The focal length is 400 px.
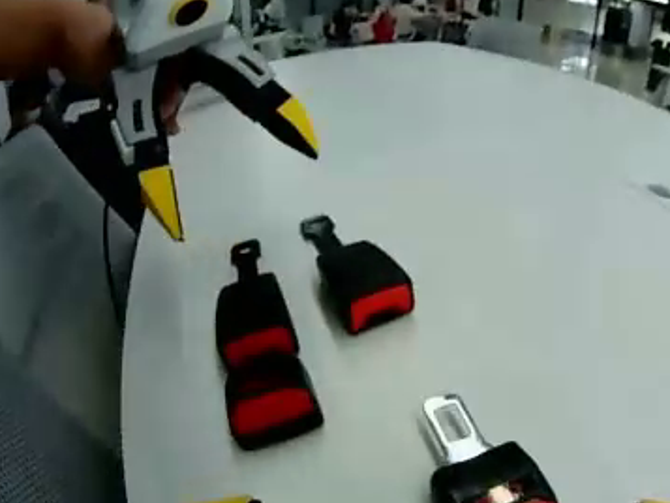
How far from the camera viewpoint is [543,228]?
0.346 m

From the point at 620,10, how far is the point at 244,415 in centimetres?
528.5

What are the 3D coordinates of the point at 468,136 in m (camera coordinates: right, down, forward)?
(0.191, -0.180, 0.563)

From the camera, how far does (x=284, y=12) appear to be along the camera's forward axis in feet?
15.696

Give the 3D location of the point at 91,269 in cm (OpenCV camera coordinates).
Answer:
(-25.6, 0.7, 35.9)

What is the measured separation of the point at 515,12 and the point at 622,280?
530.9 cm

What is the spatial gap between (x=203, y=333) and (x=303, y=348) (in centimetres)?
8.6

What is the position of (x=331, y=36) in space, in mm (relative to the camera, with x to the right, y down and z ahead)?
(-197, -2747, 4602)

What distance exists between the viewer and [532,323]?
0.252 metres

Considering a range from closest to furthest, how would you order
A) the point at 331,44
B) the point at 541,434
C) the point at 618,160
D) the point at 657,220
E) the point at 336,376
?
the point at 541,434 < the point at 336,376 < the point at 657,220 < the point at 618,160 < the point at 331,44

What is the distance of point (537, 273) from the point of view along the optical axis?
0.967 ft

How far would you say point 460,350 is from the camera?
0.801ft

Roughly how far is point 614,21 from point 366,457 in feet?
17.203

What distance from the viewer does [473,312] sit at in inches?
10.61

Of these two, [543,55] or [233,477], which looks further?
[543,55]

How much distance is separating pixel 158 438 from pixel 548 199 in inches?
16.84

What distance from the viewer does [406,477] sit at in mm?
181

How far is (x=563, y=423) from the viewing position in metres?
0.186

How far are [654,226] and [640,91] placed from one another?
4.420 meters

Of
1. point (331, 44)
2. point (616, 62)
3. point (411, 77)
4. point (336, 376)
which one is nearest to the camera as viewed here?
point (336, 376)

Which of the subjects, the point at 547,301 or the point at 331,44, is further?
the point at 331,44

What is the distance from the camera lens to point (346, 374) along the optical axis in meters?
0.243

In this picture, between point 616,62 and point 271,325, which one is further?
point 616,62
